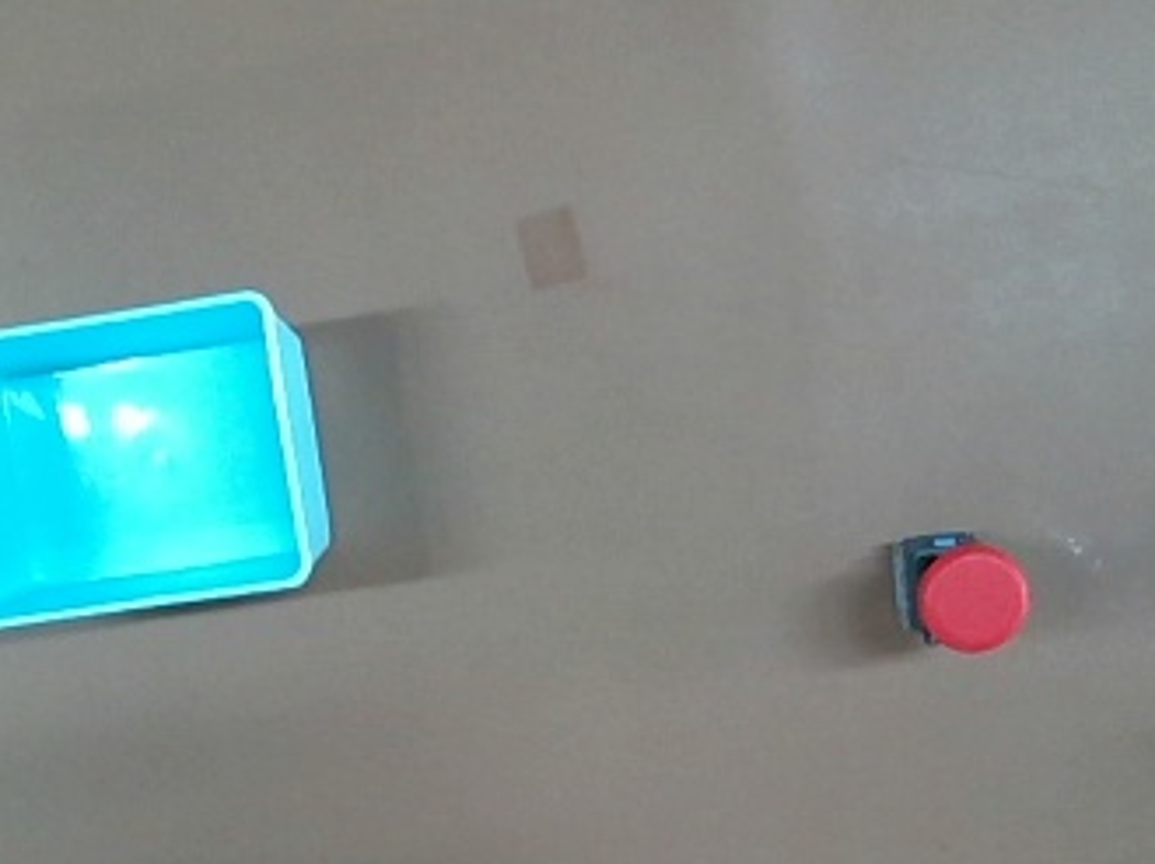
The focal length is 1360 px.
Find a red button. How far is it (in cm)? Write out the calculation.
Pixel: (978, 585)
Edges: (918, 598), (1030, 598)
Apparent size = 1030 - 918 = 112 px
Physical size: about 3.9 cm
Depth = focal length * physical size / apparent size = 1360 * 3.9 / 112 = 47.4 cm
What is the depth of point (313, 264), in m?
0.556
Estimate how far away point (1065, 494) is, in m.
0.550
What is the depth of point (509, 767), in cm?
56.8
